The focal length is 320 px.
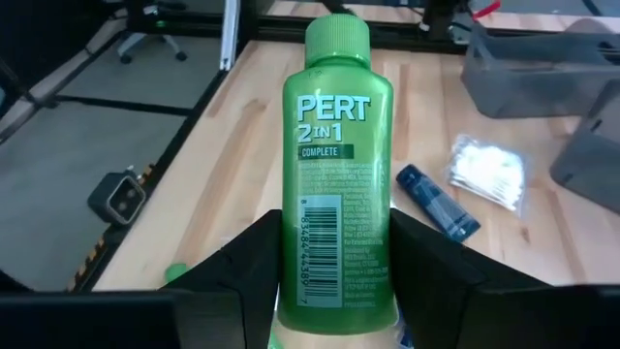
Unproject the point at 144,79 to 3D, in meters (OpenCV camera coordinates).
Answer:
(-1.093, -0.630, 2.099)

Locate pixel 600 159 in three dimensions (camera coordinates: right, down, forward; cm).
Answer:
(31.1, -1.4, 33.2)

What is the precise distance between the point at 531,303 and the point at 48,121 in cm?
243.4

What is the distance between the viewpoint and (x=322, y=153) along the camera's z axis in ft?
0.298

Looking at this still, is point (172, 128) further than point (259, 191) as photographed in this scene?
Yes

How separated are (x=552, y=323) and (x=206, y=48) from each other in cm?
256.7

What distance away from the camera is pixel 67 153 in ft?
5.515

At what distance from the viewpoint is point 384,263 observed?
0.092 metres

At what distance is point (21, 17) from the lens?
1936 mm

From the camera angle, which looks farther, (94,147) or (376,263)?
(94,147)

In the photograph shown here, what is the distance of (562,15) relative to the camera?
65.4 centimetres

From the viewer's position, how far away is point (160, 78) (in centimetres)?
210.0

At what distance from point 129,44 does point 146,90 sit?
593 mm

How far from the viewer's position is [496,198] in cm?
36.6

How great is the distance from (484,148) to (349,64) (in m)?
0.365

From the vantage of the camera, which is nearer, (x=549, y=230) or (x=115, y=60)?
(x=549, y=230)

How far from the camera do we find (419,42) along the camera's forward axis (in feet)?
1.920
